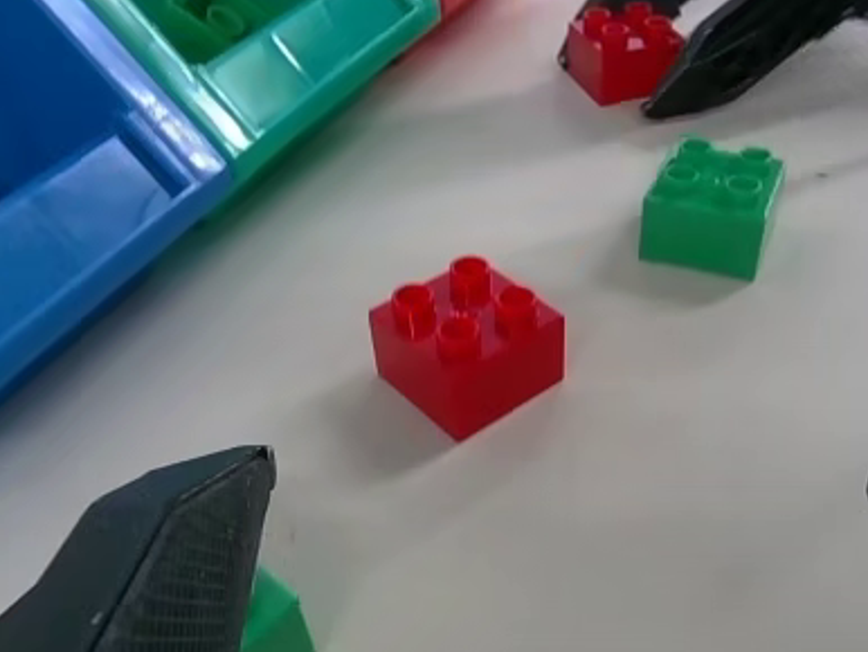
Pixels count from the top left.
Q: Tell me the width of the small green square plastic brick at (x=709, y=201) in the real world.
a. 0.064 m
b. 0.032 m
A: b
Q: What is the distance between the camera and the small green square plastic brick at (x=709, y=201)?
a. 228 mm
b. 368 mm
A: a
